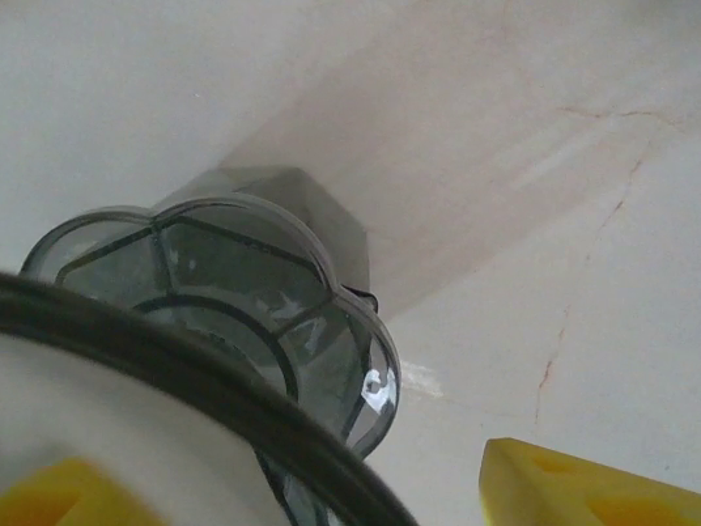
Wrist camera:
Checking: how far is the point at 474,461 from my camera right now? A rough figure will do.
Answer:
24 cm
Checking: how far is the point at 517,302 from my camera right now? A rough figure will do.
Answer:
22 cm
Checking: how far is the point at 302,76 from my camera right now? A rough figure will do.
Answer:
20 cm
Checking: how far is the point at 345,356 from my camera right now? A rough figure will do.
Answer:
12 cm
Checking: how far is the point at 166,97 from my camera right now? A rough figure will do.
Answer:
20 cm
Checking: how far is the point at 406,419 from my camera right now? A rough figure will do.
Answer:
24 cm
